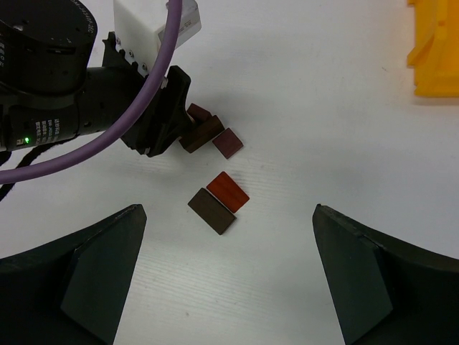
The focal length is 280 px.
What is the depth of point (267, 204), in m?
0.362
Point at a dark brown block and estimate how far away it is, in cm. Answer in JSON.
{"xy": [208, 208], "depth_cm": 36.0}
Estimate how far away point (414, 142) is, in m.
0.344
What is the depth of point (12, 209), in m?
0.423
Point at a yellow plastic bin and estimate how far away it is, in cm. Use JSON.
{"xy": [434, 57], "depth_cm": 30.3}
